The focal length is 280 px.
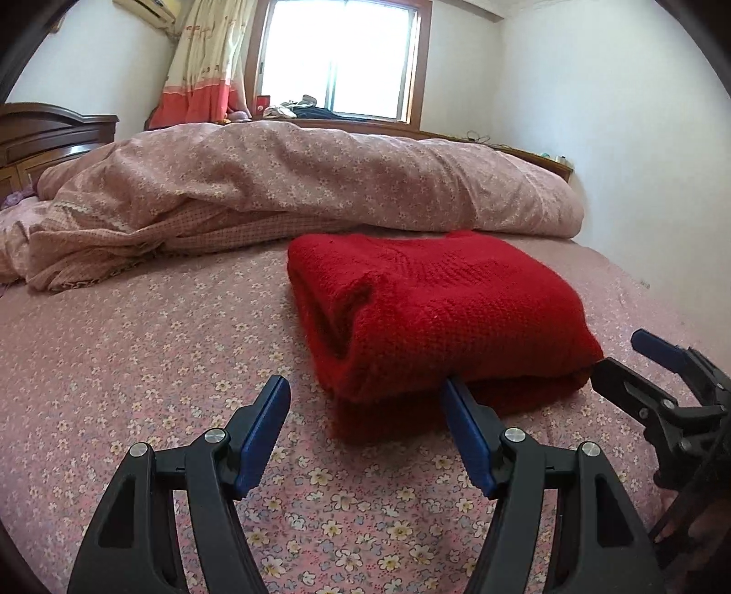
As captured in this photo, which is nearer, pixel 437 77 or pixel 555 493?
pixel 555 493

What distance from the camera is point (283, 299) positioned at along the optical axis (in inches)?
10.98

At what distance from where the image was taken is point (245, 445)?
72 millimetres

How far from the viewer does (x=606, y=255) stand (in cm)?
126.2

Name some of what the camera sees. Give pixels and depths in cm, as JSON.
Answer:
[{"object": "pink floral bedsheet", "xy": [137, 357], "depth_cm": 18.3}, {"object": "rolled pink floral duvet", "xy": [296, 183], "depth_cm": 34.4}, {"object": "red knitted sweater", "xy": [438, 315], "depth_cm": 11.6}]

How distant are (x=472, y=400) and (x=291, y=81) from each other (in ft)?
9.279

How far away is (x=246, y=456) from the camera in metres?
0.069

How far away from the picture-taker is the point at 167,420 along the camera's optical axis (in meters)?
0.144

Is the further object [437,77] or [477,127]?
[477,127]

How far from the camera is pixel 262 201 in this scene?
0.320 meters

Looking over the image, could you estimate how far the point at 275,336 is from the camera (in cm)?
23.1

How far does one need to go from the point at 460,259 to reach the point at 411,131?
231.3 centimetres

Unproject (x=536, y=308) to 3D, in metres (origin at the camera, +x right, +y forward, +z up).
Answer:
(0.097, 0.139, 0.000)

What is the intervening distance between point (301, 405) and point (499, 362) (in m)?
0.125

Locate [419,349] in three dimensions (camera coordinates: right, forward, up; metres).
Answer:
(0.021, 0.107, -0.016)

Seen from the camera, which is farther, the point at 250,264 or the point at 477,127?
the point at 477,127

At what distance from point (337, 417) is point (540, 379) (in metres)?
0.148

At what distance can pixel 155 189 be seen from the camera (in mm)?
263
